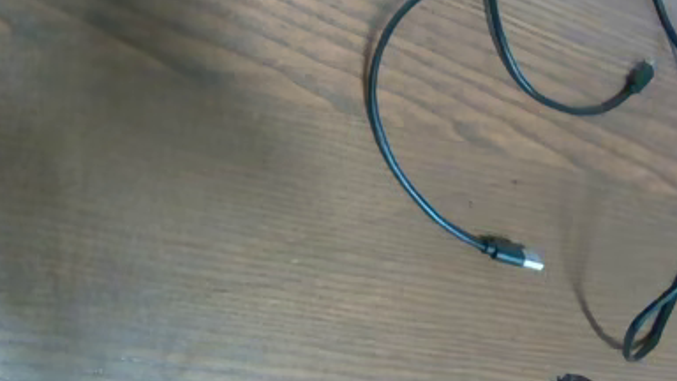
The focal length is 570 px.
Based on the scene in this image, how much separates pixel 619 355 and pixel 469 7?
239mm

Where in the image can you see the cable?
(392, 168)

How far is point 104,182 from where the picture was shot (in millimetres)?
248

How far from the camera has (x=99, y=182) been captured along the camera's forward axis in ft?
0.811

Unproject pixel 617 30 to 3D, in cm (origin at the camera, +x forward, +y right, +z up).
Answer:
(43.7, 19.7, 11.4)

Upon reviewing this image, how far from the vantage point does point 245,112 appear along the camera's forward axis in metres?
0.287

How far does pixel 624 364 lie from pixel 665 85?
8.15 inches

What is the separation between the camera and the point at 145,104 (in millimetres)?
263

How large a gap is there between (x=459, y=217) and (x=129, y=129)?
0.625 feet

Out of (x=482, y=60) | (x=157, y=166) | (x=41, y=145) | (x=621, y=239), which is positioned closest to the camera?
(x=41, y=145)

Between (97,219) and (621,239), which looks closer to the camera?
(97,219)

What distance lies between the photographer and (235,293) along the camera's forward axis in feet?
0.883

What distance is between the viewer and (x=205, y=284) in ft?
0.862

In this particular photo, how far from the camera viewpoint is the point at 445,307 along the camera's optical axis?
0.326m

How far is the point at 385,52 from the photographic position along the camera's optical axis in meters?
0.335

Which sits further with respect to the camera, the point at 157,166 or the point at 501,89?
the point at 501,89

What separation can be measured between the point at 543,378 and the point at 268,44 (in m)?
0.250

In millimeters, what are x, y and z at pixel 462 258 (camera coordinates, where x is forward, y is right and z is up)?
(337, 69, -39)
